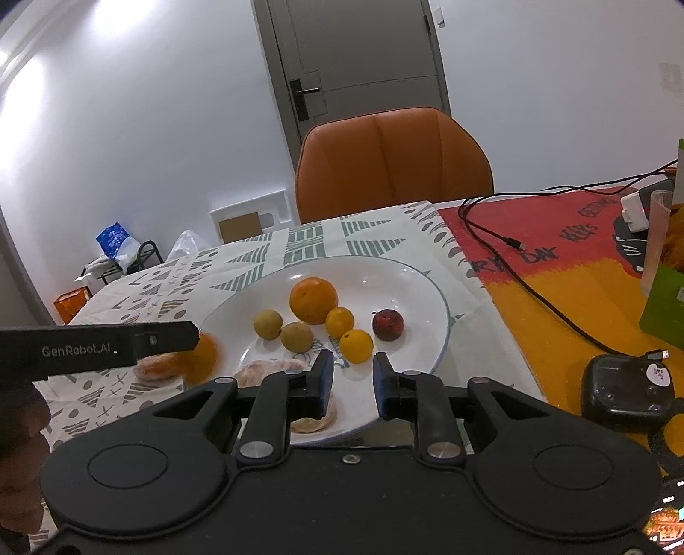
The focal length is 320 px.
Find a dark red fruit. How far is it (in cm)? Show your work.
Pixel: (388, 322)
Opposite edges: (372, 325), (404, 325)
Span in the image = 404 - 372 = 32 px
Real span ~ 2.4 cm
Distance from the camera = focal length * real span / span in the image = 320 * 2.4 / 32 = 24.0 cm
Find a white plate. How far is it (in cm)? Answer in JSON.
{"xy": [369, 284], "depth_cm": 29.0}
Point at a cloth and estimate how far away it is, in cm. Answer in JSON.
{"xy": [186, 287], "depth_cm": 40.2}
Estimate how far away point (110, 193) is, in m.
1.545
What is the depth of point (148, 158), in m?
1.485
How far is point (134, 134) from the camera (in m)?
1.397
